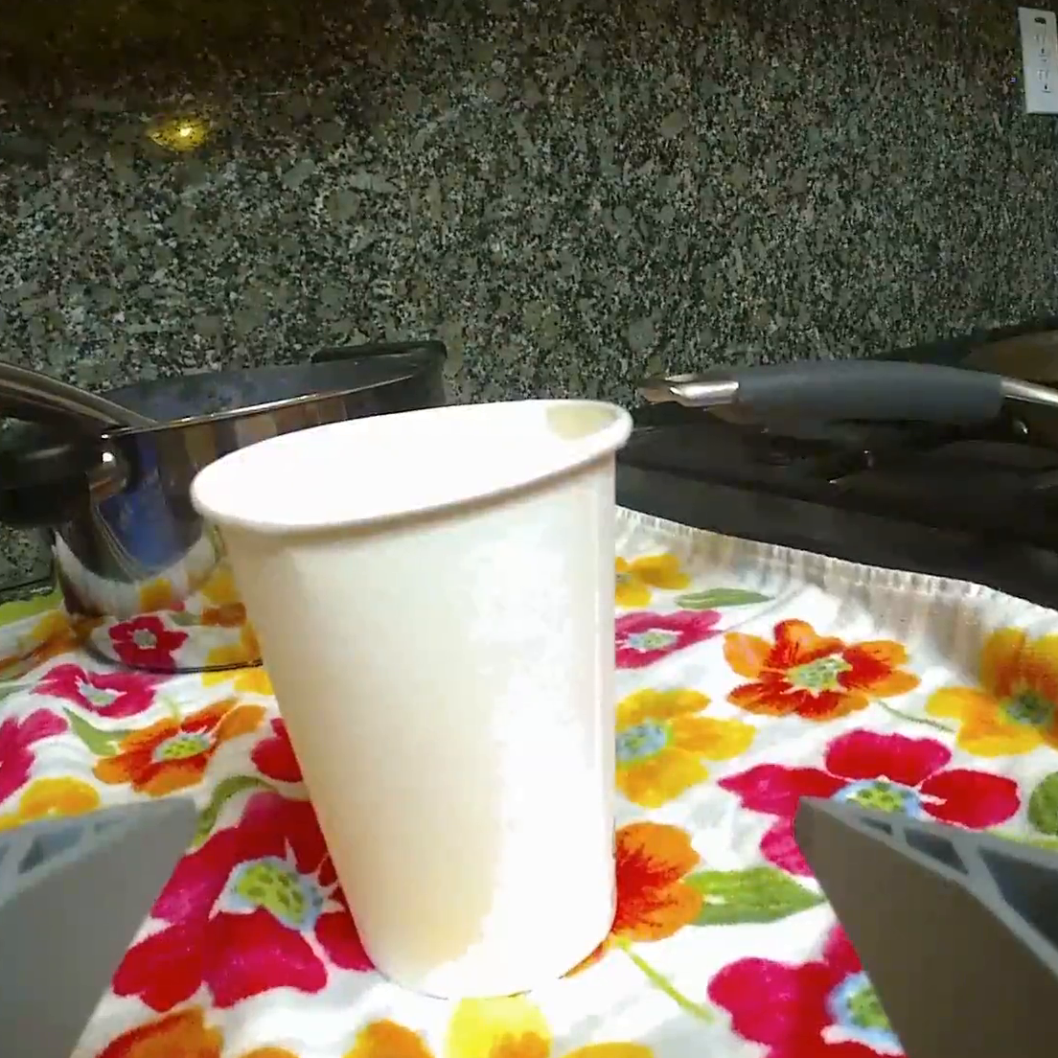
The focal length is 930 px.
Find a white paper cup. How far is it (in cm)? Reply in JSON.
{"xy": [420, 560], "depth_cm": 14.3}
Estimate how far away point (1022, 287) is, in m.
0.964
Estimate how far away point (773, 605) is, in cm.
35.3
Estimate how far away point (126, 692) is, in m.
0.357
